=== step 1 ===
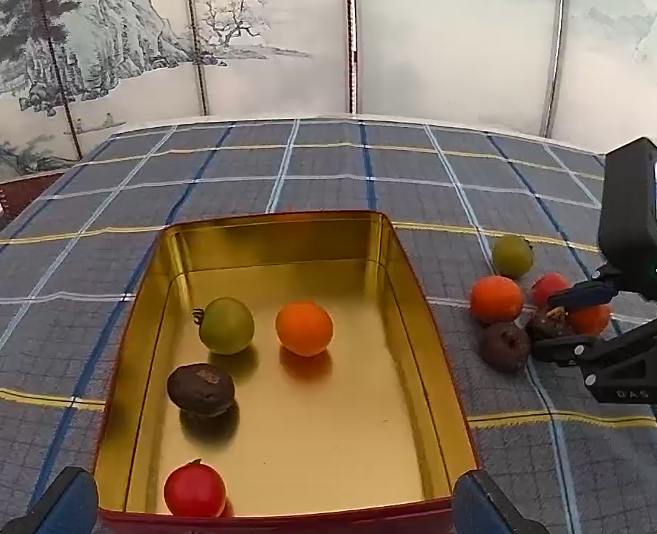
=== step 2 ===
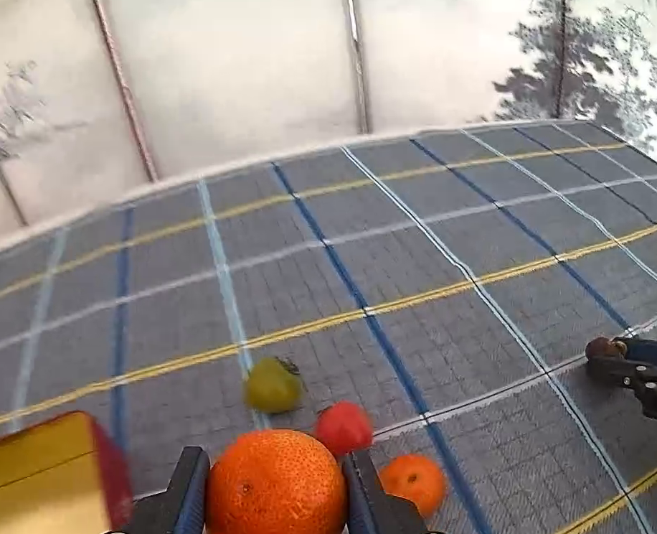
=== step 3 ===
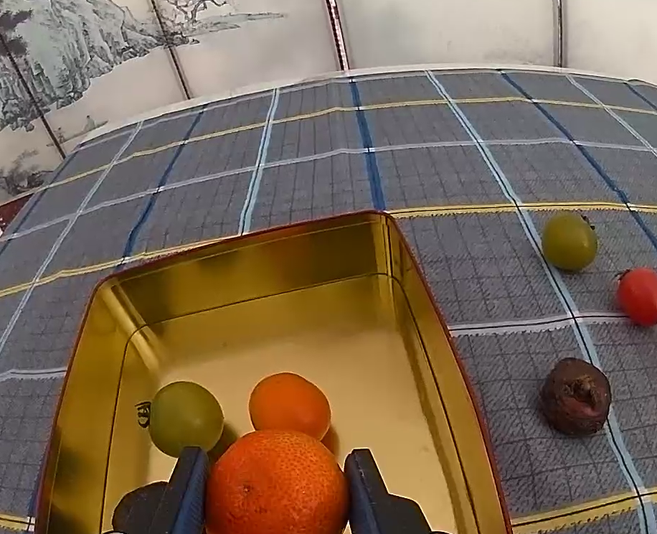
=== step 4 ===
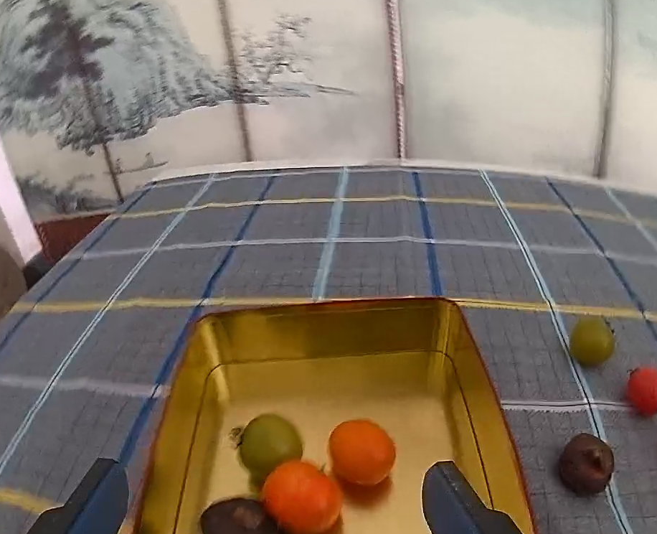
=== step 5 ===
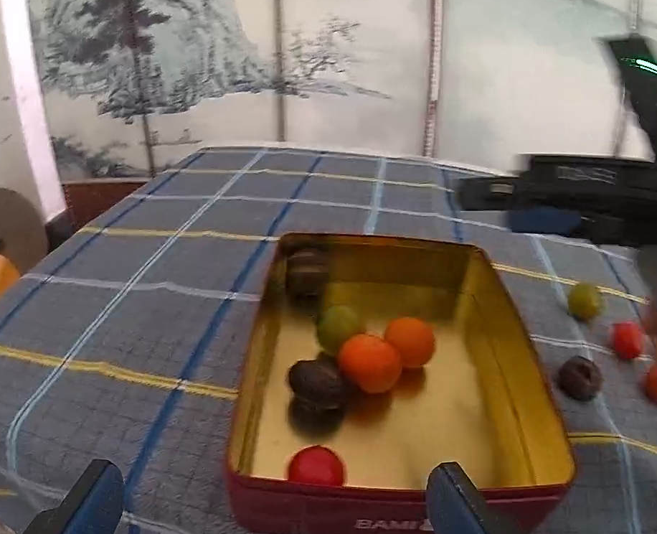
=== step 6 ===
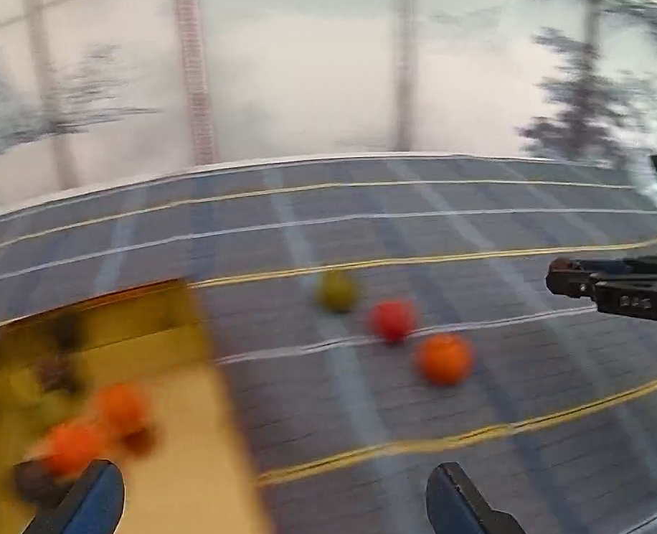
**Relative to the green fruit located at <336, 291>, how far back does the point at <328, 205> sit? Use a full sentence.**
Along the depth axis, the point at <328, 205> lies beyond the green fruit located at <336, 291> by 0.206 m.

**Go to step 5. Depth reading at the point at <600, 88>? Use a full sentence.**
The point at <600, 88> appears at a camera distance of 0.885 m.

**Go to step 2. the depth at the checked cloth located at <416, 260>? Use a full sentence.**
The distance from the camera to the checked cloth located at <416, 260> is 0.409 m.

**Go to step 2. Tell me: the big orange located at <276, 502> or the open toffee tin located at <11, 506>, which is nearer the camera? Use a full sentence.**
Checking the big orange located at <276, 502> against the open toffee tin located at <11, 506>, the one with less depth is the big orange.

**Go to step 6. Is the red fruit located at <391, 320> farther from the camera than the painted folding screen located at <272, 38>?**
no

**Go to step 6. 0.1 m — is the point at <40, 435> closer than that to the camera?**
no

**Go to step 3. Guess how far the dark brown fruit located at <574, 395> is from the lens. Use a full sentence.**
The scene depth at the dark brown fruit located at <574, 395> is 0.173 m.

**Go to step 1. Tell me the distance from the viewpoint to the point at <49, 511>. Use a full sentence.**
The camera is separated from the point at <49, 511> by 0.068 m.

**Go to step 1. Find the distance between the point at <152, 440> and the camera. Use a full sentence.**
From the lens, the point at <152, 440> is about 0.229 m away.

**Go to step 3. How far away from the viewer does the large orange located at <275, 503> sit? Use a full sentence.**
The z-distance from the camera to the large orange located at <275, 503> is 0.089 m.

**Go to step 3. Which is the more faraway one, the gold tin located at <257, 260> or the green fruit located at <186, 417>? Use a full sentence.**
Of the two, the gold tin located at <257, 260> and the green fruit located at <186, 417>, the farther is the gold tin.

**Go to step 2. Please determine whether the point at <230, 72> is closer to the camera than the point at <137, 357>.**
no

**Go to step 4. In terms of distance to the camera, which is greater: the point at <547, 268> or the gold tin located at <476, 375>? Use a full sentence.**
Comparing the gold tin located at <476, 375> and the point at <547, 268>, the more distant object is the point at <547, 268>.

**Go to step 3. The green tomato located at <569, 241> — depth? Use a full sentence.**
The distance between the camera and the green tomato located at <569, 241> comes out to 0.240 m.

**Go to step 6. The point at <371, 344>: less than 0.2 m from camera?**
no

